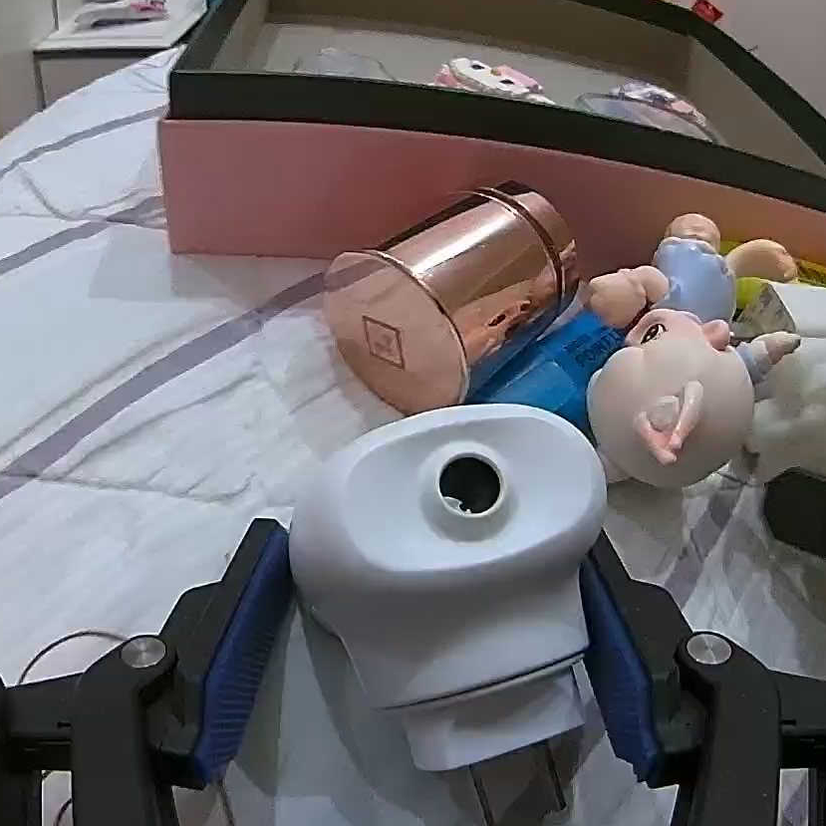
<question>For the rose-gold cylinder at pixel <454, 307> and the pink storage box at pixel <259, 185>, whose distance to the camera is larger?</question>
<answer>the pink storage box</answer>
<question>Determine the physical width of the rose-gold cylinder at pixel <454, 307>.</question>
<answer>0.036 m</answer>
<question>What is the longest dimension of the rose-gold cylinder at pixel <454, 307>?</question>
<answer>0.064 m</answer>
